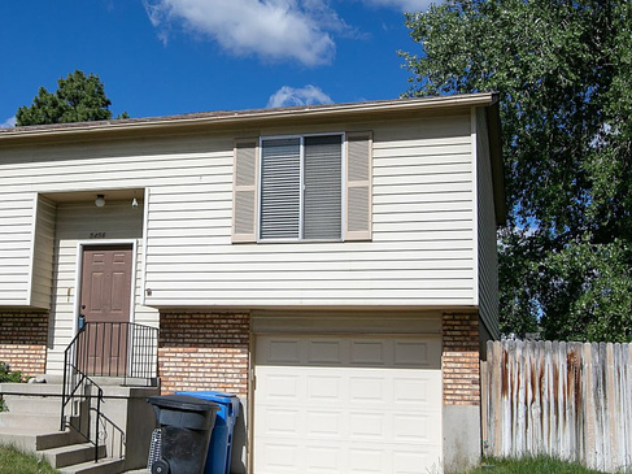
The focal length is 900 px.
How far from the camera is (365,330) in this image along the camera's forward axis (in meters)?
12.8

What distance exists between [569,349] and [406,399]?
2.26m

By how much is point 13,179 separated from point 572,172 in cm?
1296

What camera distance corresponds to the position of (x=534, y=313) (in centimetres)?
2142

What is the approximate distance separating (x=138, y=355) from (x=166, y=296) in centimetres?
129

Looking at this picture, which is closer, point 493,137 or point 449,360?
point 449,360

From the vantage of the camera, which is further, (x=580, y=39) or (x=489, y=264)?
(x=580, y=39)

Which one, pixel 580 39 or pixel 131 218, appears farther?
pixel 580 39

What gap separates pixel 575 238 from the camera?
21.7 meters

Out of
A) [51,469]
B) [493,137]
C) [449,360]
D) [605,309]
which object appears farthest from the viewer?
[605,309]

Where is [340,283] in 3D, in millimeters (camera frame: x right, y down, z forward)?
(316, 637, 12321)

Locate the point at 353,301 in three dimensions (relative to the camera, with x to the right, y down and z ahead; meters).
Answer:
(0.49, 0.88, 12.24)

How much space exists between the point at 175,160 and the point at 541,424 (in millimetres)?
6240

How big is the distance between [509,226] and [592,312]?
380 cm

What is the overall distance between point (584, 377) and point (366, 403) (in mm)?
2900

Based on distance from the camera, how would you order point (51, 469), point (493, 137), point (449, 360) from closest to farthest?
1. point (51, 469)
2. point (449, 360)
3. point (493, 137)

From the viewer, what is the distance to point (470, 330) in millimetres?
12315

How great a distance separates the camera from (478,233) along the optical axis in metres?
12.4

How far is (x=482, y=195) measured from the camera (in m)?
13.8

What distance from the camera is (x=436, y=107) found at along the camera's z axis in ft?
40.4

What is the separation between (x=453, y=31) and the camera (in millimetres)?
20371

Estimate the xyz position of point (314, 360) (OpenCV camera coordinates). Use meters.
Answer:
(-0.03, 1.77, 12.96)

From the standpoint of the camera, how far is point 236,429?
42.0 feet
